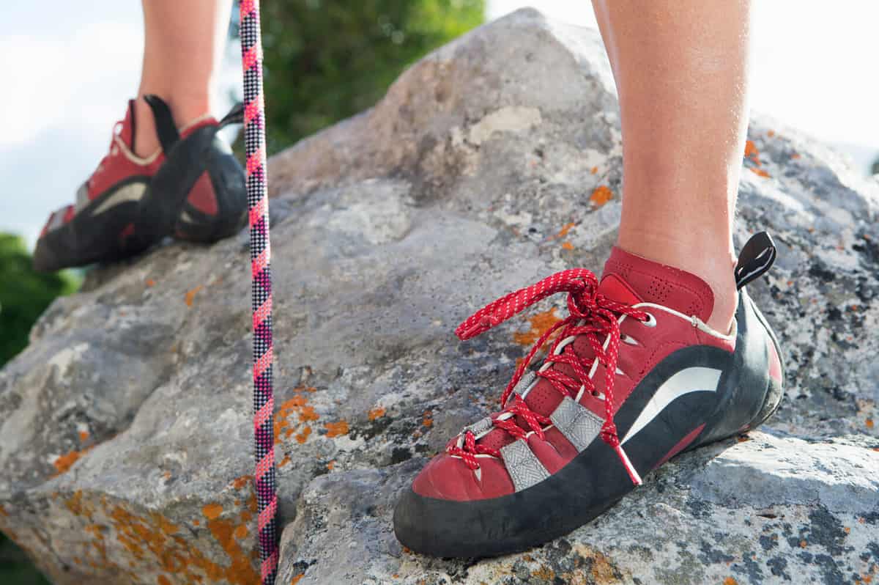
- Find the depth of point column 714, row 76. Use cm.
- 61.6 centimeters
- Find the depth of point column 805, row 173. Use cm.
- 91.5 centimeters
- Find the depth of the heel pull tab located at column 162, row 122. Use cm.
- 99.9 centimeters
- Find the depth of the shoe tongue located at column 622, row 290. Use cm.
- 64.7 centimeters
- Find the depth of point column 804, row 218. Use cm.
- 85.6 centimeters
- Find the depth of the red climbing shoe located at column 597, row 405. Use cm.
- 62.6 centimeters
